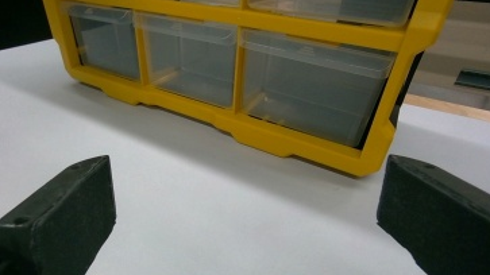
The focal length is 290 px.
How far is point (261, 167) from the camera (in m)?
0.259
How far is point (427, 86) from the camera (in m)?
1.249
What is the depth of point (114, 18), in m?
0.305
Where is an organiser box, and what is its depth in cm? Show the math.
Location: (313, 84)
Endpoints: (245, 78), (376, 100)
Apparent size = √((376 - 245)² + (100 - 78)²) = 133 px
True size ≈ 11.1 cm
Depth = focal length · true size / apparent size = 290 · 11.1 / 133 = 24.2 cm
